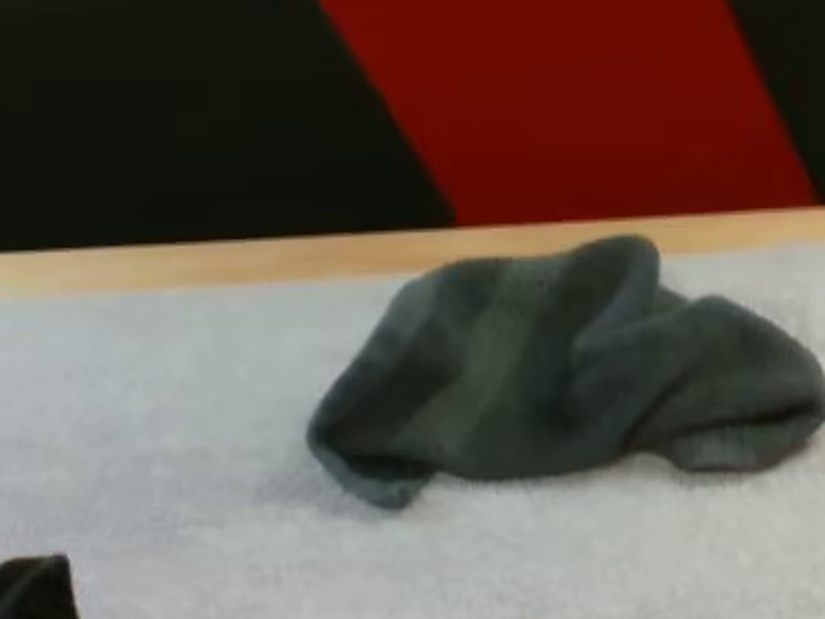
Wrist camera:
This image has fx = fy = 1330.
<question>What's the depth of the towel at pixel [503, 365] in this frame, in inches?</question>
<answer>Maybe 25.7 in.</answer>
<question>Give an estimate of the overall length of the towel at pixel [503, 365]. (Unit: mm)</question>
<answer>It measures roughly 223 mm.</answer>
